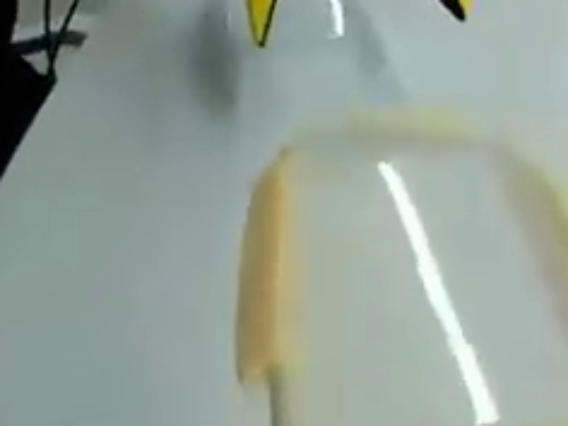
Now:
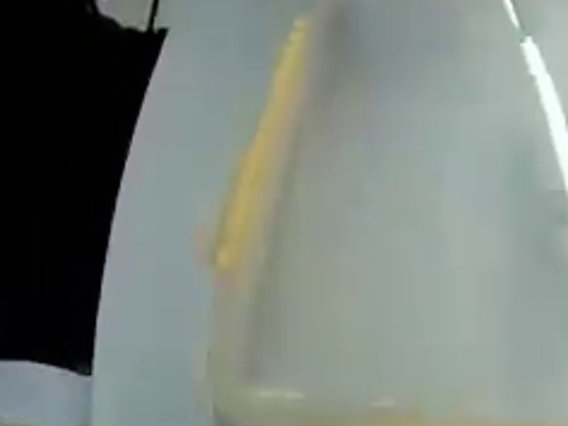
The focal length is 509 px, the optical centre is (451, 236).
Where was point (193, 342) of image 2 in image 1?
[65, 247]
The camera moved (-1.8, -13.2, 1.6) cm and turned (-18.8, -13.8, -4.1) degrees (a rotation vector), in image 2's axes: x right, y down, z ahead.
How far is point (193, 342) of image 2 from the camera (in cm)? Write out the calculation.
In image 1: (65, 247)
Lens distortion: too large to triangulate
Estimated depth ≈ 22.1 cm
